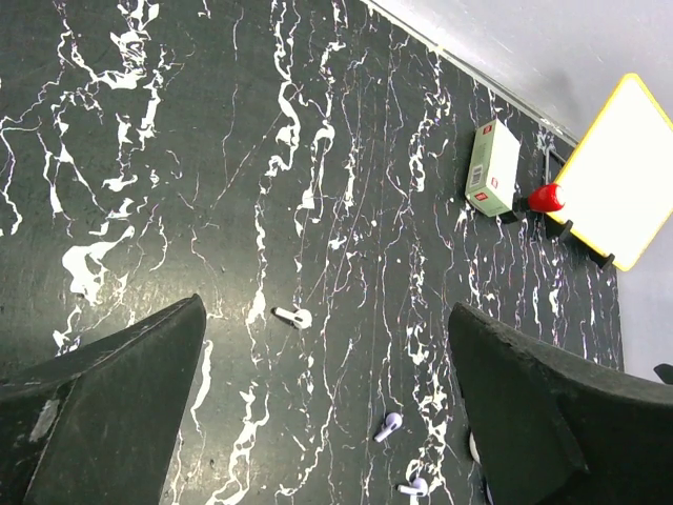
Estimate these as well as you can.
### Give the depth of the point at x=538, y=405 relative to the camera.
83 millimeters

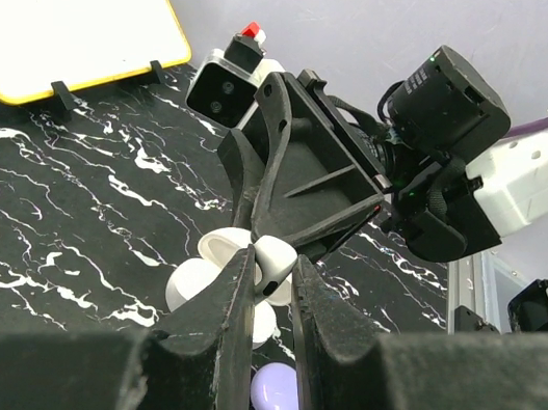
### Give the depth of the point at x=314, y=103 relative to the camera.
241 millimeters

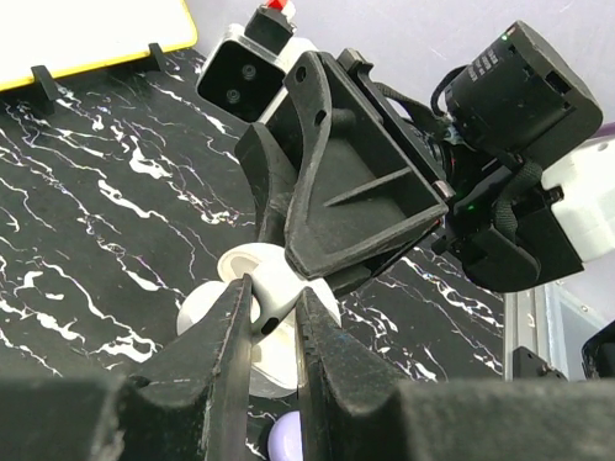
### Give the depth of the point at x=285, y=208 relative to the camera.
214 millimeters

